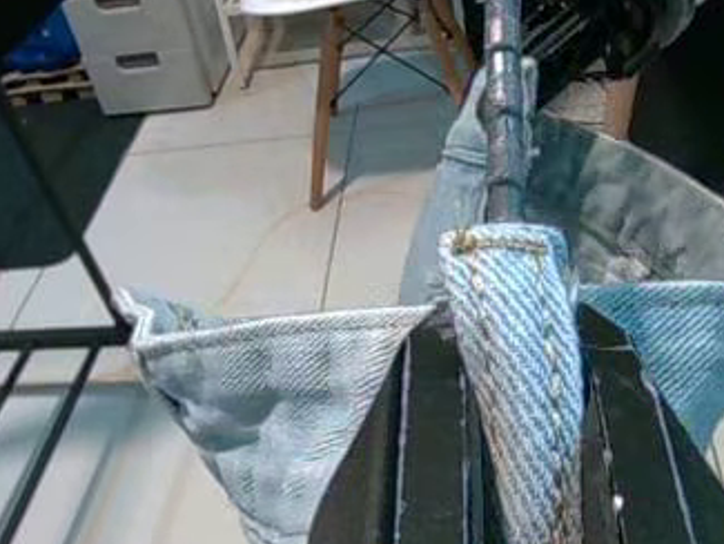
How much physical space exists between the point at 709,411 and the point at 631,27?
10.64 inches

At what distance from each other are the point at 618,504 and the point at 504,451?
0.037ft

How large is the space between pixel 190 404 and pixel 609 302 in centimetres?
7.4

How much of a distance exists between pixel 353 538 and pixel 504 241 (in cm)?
3.1

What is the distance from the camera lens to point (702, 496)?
7.2 centimetres

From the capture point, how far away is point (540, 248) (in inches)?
3.33

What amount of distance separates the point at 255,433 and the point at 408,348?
67mm

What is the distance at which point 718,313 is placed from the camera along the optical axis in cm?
11.9

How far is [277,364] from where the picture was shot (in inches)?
5.08

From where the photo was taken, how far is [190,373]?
144 mm

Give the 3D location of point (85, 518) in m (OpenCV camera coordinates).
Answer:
(-0.351, 0.313, 1.212)

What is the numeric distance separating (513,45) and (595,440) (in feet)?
0.199

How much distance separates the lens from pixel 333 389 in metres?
0.125

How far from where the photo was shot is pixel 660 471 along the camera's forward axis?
0.239ft

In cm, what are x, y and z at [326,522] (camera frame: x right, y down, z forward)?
(-0.3, 2.0, 7.5)

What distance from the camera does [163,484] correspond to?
122.8 cm

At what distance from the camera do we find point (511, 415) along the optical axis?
7.9 cm

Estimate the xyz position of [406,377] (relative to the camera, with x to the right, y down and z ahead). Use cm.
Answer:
(0.4, 1.0, 8.4)
